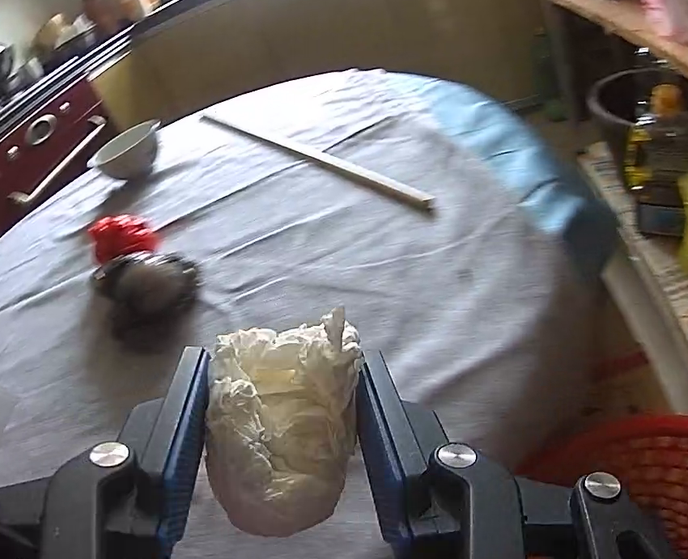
1. Can you estimate how far pixel (626,375) is from pixel (428,261)?
1) 19.3in
2) 80.1in
3) 9.5in
4) 39.3in
3
2. I want to know how far pixel (626,375) is from the camera.
1) 7.4in
2) 3.4in
3) 1.6in
4) 15.9in
4
3. i need the depth for pixel (624,292)
1) 37.3in
2) 18.5in
1
4. Give me the direct distance from pixel (317,25) to pixel (577,433).
1) 58.7in
2) 33.1in
1
